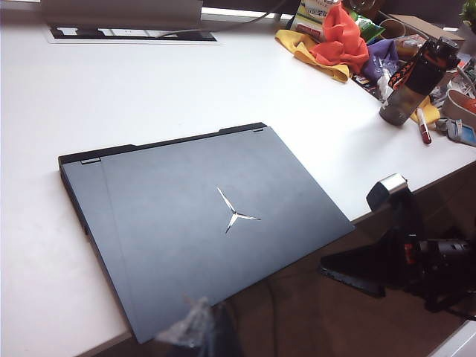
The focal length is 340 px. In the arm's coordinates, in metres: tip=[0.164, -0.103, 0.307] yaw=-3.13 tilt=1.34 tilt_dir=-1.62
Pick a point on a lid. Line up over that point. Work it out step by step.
Lid: pixel (216, 223)
Spot straight below the gripper: below the image
Error right in the image ~ 0.041 m
Error up in the image ~ 0.251 m
Image right, in the arm's axes = (cos(yaw), sin(yaw)) = (cos(-3.13), sin(-3.13)) = (-1.000, -0.012)
Image up, in the arm's axes = (-sin(yaw), cos(yaw)) = (0.012, -1.000)
Move = error right * image right + error up * image up = 0.041 * (-1.000, -0.012) + 0.251 * (0.012, -1.000) = (-0.038, -0.251) m
New position = tip + move = (0.164, -0.103) + (-0.038, -0.251) = (0.126, -0.354) m
Length of the move = sqrt((-0.038)**2 + (-0.251)**2) = 0.254 m
Lined up to begin with (within 0.02 m)? 0.254 >= 0.02, so no
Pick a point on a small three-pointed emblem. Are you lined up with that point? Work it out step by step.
Small three-pointed emblem: pixel (233, 212)
Spot straight below the gripper: below the image
Error right in the image ~ 0.063 m
Error up in the image ~ 0.276 m
Image right, in the arm's axes = (cos(yaw), sin(yaw)) = (cos(-3.13), sin(-3.13)) = (-1.000, -0.012)
Image up, in the arm's axes = (-sin(yaw), cos(yaw)) = (0.012, -1.000)
Move = error right * image right + error up * image up = 0.063 * (-1.000, -0.012) + 0.276 * (0.012, -1.000) = (-0.060, -0.277) m
New position = tip + move = (0.164, -0.103) + (-0.060, -0.277) = (0.104, -0.380) m
Length of the move = sqrt((-0.060)**2 + (-0.277)**2) = 0.283 m
Lined up (within 0.02 m)? 0.283 >= 0.02, so no
